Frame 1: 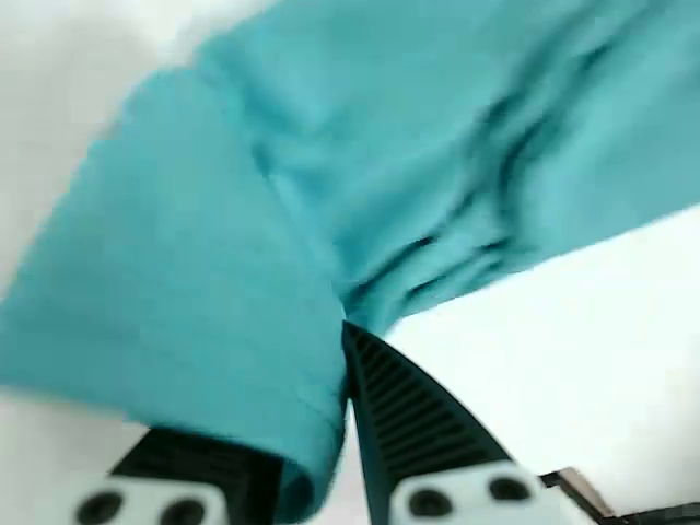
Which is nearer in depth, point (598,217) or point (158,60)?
point (158,60)
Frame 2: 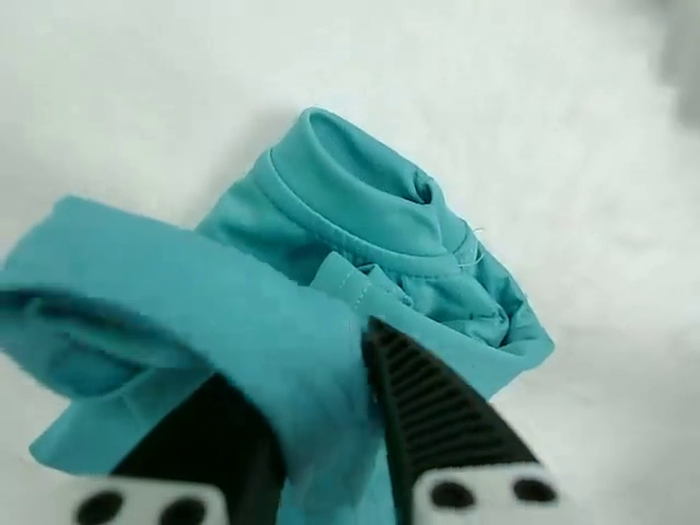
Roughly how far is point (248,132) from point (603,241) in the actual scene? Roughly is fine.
147 millimetres
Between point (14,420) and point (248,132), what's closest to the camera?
point (248,132)
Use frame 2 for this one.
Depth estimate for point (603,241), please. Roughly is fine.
196 millimetres
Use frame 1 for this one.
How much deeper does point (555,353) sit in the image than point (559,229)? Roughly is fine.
45 millimetres
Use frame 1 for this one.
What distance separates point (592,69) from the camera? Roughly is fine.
163 millimetres
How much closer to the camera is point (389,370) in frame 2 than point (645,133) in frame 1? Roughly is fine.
66 millimetres
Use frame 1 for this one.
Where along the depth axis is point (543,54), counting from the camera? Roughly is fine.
161 millimetres
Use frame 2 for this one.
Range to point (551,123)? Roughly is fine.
187 millimetres
